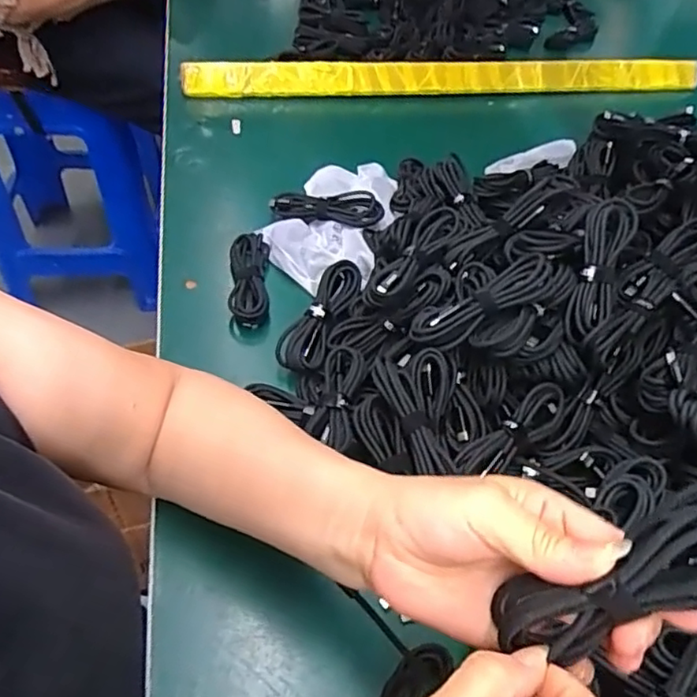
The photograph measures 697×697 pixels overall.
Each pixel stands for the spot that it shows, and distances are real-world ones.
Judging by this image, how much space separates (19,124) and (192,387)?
1.021m

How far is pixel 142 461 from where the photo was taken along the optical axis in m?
0.378

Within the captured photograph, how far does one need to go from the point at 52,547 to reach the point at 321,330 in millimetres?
275

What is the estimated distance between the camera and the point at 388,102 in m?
0.818

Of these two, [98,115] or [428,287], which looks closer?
[428,287]

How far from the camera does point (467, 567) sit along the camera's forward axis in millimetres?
264

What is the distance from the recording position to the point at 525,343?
438 millimetres

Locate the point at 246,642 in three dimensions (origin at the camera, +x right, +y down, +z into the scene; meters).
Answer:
(-0.066, 0.191, 0.388)

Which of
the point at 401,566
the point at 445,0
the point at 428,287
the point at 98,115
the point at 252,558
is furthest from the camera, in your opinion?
the point at 98,115

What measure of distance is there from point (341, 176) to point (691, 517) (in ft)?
1.766

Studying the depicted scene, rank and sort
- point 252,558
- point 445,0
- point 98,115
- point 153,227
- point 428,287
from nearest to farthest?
point 252,558, point 428,287, point 445,0, point 98,115, point 153,227

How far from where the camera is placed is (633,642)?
22.3cm

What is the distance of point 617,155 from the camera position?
0.677m

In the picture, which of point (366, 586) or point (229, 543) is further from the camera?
point (229, 543)

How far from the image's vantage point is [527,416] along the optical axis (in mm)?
455

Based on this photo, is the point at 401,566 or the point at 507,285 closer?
the point at 401,566

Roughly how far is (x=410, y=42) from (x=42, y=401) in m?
0.785

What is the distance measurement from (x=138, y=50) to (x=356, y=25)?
0.444 meters

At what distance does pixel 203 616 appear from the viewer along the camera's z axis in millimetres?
392

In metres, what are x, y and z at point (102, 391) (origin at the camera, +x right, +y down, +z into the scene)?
(-0.136, 0.024, 0.331)

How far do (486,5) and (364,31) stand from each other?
22.8cm

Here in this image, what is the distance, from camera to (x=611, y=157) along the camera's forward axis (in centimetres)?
67.9

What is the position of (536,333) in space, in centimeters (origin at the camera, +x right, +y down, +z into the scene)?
(13.9, -1.1, 44.4)
